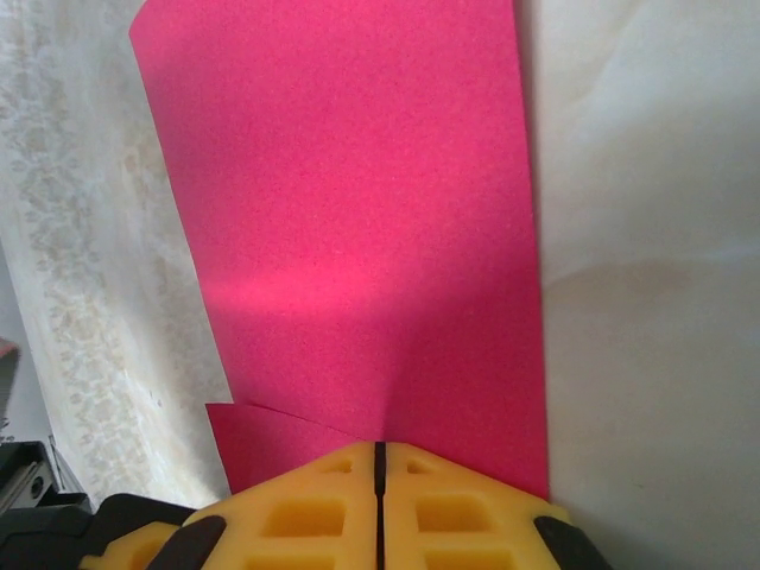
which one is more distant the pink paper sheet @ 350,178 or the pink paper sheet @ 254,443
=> pink paper sheet @ 254,443
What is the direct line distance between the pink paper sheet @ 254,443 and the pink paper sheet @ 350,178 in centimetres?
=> 9.2
